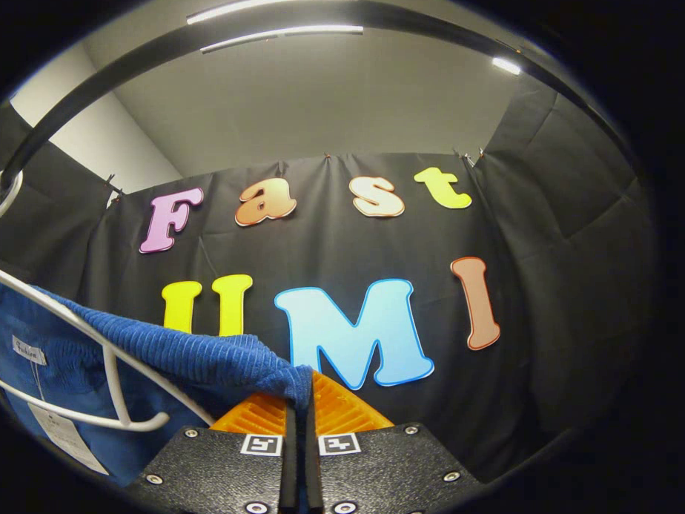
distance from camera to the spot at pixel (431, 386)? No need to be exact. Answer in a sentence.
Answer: The camera is 46 centimeters from the spot at pixel (431, 386).
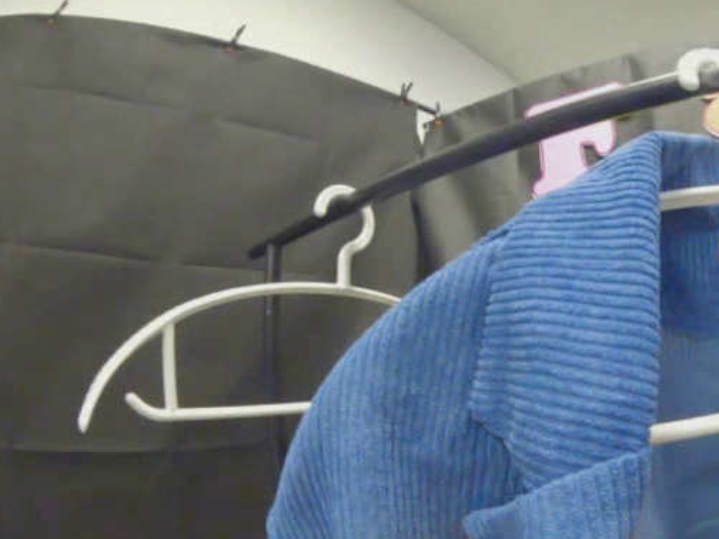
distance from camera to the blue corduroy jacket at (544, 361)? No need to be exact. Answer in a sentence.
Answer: The camera is 11 centimeters from the blue corduroy jacket at (544, 361).
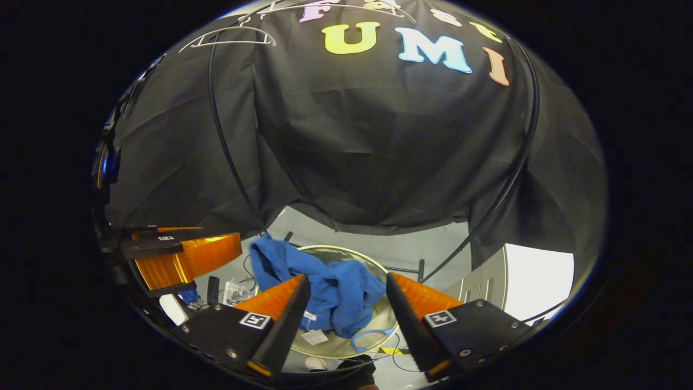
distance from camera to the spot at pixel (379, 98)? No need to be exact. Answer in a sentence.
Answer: The camera is 62 centimeters from the spot at pixel (379, 98).
